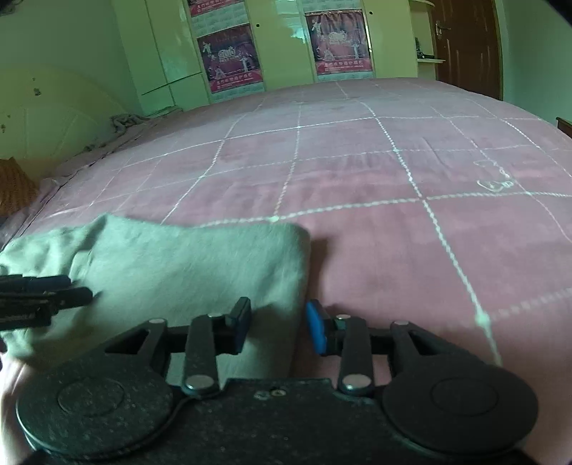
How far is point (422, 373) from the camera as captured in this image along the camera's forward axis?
0.181 ft

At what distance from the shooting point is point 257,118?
0.614 meters

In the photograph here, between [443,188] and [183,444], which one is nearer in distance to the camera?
[183,444]

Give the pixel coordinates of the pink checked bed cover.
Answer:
[393, 172]

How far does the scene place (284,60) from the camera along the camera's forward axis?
150.4cm

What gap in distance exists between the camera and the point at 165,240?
24.4cm

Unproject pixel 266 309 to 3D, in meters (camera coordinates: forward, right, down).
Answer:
(0.148, -0.009, 0.037)

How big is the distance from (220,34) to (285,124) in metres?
1.516

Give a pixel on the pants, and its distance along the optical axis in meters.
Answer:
(186,258), 0.216 meters

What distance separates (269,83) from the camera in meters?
1.618

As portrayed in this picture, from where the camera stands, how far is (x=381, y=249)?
19.5cm

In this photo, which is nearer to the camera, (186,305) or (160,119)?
(186,305)

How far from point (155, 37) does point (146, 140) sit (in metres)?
1.348

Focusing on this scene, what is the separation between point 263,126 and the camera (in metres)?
0.536

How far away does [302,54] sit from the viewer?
57.59 inches

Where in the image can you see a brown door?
(468, 43)

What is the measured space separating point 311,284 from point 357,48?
1861 millimetres

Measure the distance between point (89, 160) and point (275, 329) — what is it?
1.109m

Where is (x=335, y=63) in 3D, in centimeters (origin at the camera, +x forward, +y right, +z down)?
(148.8, 36.2, -120.6)
